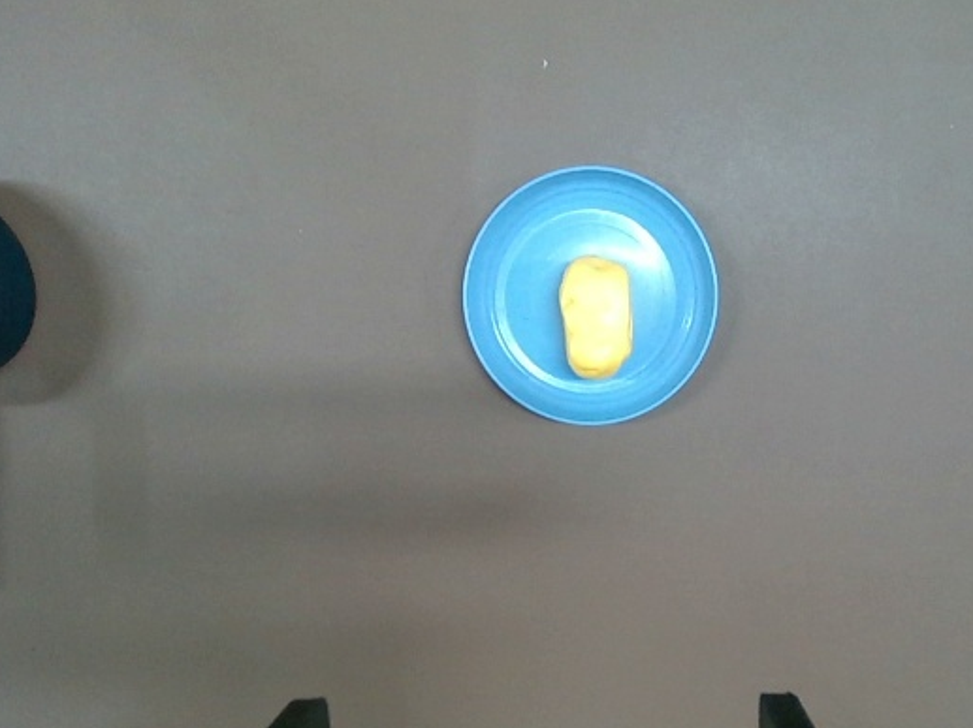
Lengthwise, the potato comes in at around 92 mm.
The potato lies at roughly 537 mm from the camera.
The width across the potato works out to 51 mm.
